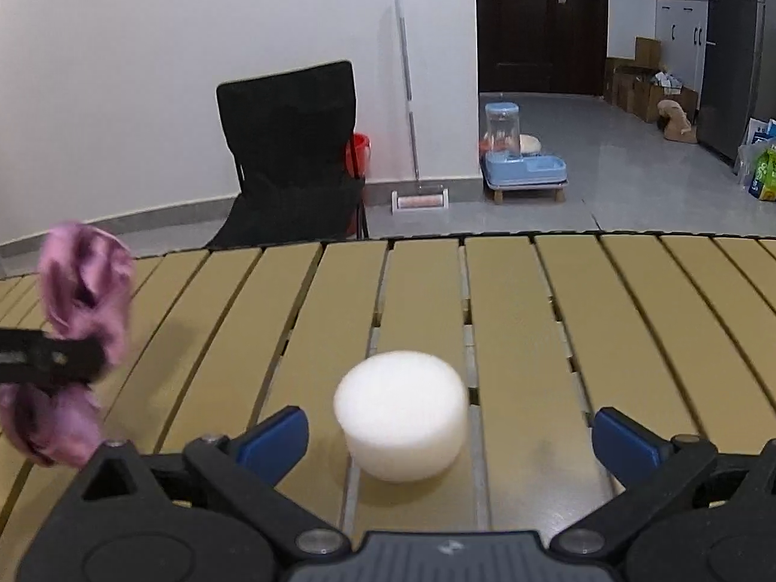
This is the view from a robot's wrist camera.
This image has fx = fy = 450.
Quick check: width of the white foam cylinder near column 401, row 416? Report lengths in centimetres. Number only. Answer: 6
